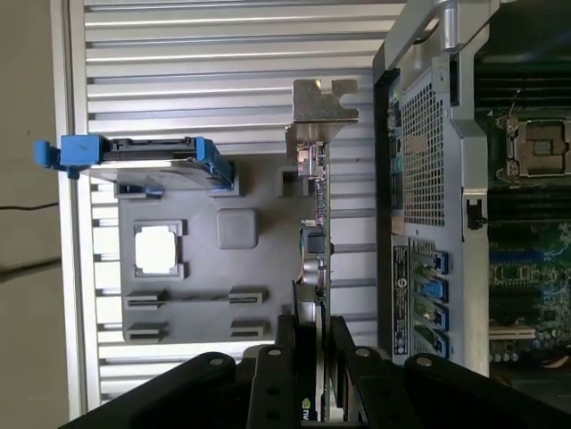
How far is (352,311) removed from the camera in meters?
0.401

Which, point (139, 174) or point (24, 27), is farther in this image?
point (24, 27)

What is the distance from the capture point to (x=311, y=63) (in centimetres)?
39.6

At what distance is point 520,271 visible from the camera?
37.9 centimetres

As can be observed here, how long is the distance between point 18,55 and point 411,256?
1474 millimetres

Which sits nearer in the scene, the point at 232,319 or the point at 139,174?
the point at 139,174

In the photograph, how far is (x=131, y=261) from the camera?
38.8cm

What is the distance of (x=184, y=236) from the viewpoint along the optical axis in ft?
1.282

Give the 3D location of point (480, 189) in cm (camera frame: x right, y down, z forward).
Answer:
(12.6, -1.8, 22.7)

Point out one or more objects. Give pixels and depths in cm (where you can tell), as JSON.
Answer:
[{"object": "hard drive", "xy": [143, 150], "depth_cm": 24.2}, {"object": "gpu", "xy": [318, 222]}, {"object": "holder", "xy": [268, 264], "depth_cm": 39.3}, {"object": "case", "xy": [427, 160], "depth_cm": 28.1}]

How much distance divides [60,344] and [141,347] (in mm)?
1072

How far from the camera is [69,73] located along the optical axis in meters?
0.399

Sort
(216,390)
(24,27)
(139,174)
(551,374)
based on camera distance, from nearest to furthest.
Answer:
(216,390) < (139,174) < (551,374) < (24,27)

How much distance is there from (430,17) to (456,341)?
22.6 centimetres

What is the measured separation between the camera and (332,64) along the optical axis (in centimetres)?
39.6

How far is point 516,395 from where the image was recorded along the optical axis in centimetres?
9.3

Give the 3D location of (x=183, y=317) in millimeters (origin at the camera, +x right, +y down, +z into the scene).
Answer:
(-115, 111, 393)

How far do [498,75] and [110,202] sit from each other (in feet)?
1.469
